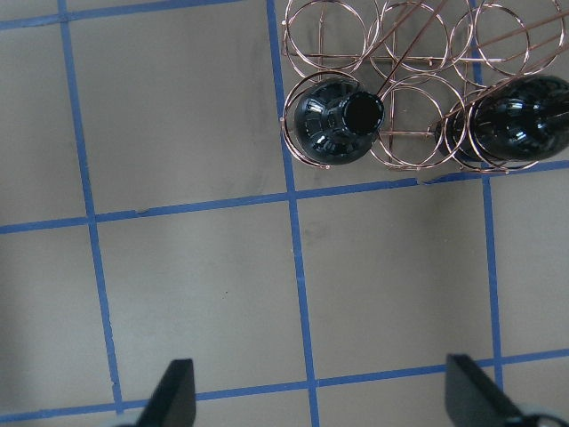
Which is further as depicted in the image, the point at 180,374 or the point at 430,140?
the point at 430,140

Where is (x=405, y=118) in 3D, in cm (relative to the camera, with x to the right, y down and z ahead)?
(14.4, -11.4, 49.7)

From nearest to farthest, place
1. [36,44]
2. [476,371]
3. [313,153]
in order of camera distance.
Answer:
[476,371], [313,153], [36,44]

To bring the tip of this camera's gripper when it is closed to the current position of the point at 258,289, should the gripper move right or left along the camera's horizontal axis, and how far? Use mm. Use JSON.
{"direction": "left", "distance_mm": 47}

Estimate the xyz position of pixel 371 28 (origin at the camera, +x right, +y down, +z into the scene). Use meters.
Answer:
(0.100, -0.218, 0.485)

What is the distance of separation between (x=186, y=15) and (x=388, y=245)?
0.366m

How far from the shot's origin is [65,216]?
1.654 feet

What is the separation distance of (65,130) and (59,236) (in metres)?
0.129

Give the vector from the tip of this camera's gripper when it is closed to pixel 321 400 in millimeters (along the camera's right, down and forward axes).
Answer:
(33, 182, 368)

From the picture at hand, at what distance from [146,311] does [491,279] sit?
0.433 meters

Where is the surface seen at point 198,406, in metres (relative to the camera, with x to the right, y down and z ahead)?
(-0.112, 0.247, 0.527)

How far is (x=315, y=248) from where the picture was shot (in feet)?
1.677

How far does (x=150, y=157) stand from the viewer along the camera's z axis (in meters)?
0.499

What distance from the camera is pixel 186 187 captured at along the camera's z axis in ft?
1.649

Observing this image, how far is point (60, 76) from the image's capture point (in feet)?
1.604

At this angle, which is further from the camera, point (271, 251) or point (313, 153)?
point (271, 251)

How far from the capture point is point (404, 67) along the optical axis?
0.492 meters

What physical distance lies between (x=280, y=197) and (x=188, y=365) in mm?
374

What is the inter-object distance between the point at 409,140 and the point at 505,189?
0.134 metres

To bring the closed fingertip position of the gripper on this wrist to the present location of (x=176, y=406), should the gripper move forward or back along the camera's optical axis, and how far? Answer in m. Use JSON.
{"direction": "back", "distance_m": 0.038}

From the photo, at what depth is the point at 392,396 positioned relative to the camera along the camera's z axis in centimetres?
52.9

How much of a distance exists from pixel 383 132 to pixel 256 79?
16.4 centimetres

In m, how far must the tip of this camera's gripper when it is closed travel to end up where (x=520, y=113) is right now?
0.291

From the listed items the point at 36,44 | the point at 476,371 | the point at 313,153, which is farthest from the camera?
the point at 36,44

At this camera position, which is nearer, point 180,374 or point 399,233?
point 180,374

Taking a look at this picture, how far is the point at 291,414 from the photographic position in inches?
20.84

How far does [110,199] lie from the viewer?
0.503 meters
